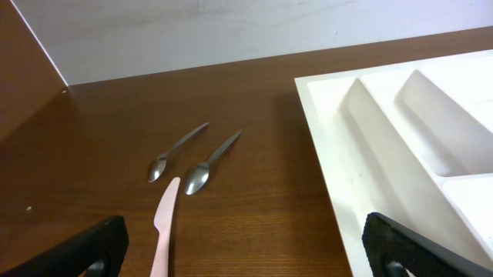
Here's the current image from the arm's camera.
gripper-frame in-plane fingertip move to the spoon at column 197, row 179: left 6.4 centimeters, down 11.7 centimeters
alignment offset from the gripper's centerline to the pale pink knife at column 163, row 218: left 9.7 centimeters, down 13.8 centimeters
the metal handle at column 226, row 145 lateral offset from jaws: left 3.0 centimeters
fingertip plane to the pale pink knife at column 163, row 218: 14.9 centimeters
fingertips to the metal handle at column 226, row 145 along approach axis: 26.0 centimeters
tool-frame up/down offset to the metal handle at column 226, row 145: down 10.0 centimeters
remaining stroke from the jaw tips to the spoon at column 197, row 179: 19.6 centimeters
